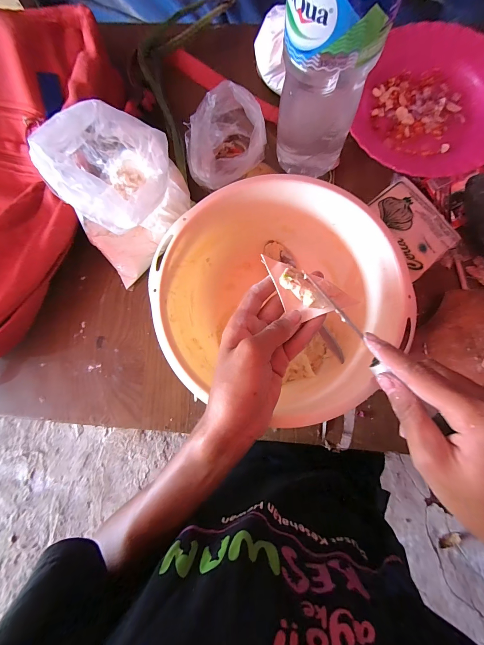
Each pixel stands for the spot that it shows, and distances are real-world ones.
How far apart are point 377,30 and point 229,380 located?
28.9 centimetres

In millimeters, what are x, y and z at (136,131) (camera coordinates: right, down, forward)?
(-105, -190, 283)

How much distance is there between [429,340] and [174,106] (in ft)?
1.626

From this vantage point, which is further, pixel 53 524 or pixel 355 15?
pixel 53 524

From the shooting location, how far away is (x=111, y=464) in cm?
107.0

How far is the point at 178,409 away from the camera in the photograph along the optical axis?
35.9 cm

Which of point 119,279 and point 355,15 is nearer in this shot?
point 355,15

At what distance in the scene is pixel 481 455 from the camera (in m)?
0.163

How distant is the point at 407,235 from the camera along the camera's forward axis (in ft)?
1.071

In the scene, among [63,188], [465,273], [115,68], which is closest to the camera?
[63,188]

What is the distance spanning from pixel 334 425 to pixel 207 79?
1.732ft

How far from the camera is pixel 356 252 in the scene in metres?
0.314

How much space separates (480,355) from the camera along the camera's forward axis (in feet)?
1.109

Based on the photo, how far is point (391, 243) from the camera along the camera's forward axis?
27.6cm

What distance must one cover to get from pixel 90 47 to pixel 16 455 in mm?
1341

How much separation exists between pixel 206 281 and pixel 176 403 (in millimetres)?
160

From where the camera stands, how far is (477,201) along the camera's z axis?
1.124 feet

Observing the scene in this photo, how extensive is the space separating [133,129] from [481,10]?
30.68 inches

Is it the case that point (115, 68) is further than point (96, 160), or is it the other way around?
point (115, 68)

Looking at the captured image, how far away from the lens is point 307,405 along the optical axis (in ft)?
0.915

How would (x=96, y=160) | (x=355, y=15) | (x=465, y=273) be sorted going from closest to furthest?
(x=355, y=15)
(x=96, y=160)
(x=465, y=273)

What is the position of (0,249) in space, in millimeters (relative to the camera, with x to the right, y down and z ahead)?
(-282, -85, 331)

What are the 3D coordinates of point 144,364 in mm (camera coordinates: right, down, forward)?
(-127, 55, 369)
